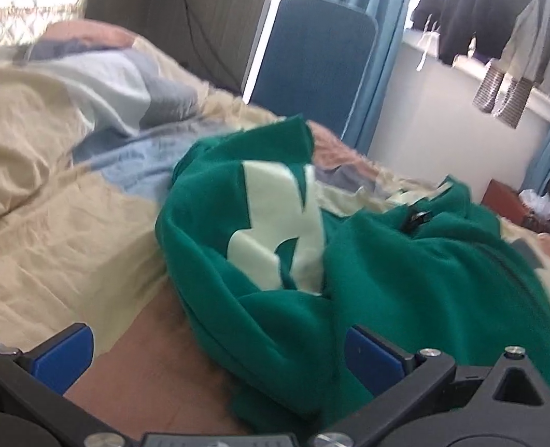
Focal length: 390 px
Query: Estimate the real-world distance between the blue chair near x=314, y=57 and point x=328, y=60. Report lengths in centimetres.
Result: 5.3
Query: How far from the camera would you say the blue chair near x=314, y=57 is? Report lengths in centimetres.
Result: 134.6
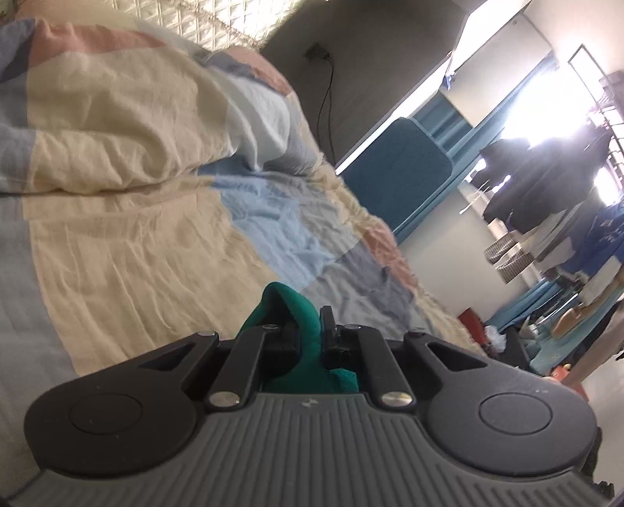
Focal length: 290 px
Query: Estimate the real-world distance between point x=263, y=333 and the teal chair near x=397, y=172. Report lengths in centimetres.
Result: 135.2
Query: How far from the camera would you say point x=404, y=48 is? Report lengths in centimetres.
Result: 102.4
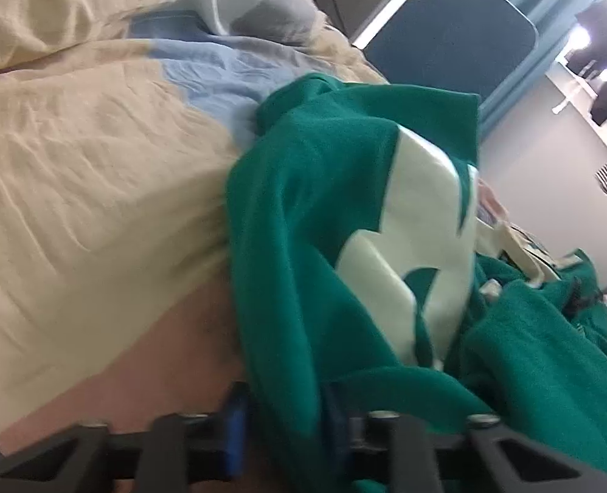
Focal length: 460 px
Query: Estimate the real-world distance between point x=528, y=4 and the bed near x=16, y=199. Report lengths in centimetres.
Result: 227.3
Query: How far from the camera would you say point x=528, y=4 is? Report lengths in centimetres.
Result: 175.0
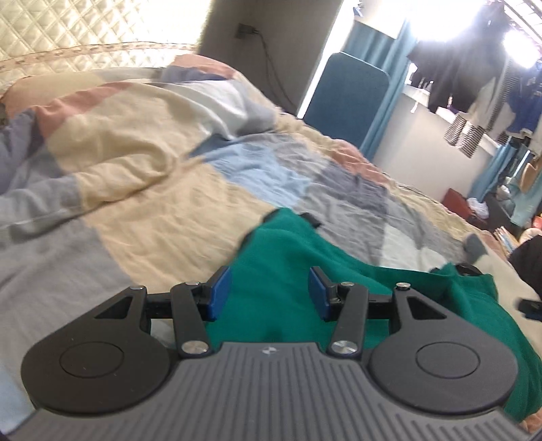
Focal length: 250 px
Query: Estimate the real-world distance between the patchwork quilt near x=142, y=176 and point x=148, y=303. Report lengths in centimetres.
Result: 30.0
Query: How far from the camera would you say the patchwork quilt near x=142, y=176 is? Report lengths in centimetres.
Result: 33.9
